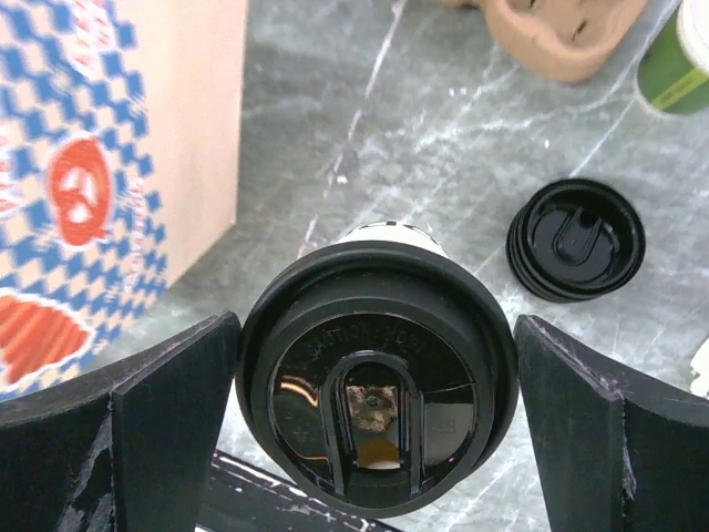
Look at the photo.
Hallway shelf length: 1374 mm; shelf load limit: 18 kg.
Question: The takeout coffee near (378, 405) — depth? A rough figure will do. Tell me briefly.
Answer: Estimated at 133 mm.

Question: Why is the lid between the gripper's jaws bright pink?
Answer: The lid between the jaws is black, not pink.

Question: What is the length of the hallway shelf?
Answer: The hallway shelf is 1374 mm long.

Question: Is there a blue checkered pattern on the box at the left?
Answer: Yes, there is.

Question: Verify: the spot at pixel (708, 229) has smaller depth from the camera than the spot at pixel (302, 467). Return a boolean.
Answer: false

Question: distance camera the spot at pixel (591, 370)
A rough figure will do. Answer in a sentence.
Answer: That's 91 mm.

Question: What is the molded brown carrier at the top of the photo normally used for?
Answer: It is normally used for holding and carrying drink cups.

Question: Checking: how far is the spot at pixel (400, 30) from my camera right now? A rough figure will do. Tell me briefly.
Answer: Roughly 421 mm from the viewpoint.

